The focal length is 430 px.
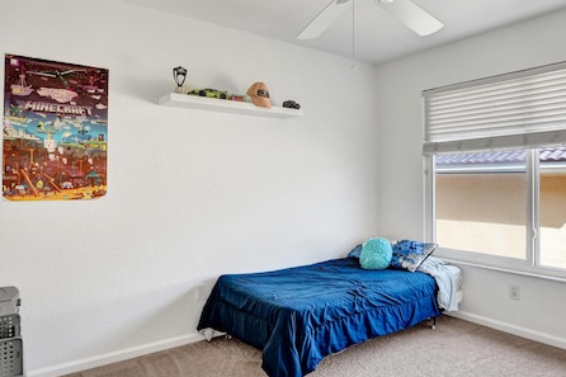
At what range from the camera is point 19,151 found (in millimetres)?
2700

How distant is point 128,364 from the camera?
2995 mm

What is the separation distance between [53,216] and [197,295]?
3.89 feet

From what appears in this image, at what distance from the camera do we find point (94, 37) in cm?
297

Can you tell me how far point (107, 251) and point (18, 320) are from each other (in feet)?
4.21

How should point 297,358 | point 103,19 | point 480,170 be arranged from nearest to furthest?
1. point 297,358
2. point 103,19
3. point 480,170

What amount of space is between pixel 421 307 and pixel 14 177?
301cm

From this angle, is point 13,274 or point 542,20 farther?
point 542,20

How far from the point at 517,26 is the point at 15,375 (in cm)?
392

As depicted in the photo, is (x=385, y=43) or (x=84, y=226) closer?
(x=84, y=226)

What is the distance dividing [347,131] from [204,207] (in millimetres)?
1739

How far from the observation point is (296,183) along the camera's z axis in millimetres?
3988

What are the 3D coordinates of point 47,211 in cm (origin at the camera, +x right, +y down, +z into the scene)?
(-149, 14, 281)

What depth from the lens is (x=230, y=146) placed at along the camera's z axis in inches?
141

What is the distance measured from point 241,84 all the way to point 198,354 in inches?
84.3

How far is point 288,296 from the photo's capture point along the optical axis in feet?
9.59

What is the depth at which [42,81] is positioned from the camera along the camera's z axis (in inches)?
109

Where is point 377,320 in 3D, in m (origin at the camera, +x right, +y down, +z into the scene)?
(0.68, 0.95, 3.09)

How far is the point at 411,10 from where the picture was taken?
89.7 inches

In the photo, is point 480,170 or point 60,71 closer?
point 60,71

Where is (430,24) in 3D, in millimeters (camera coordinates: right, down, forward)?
(844, -933, 2415)

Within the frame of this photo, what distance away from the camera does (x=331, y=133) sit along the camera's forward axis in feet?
14.0

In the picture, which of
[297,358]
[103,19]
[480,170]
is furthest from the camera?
[480,170]
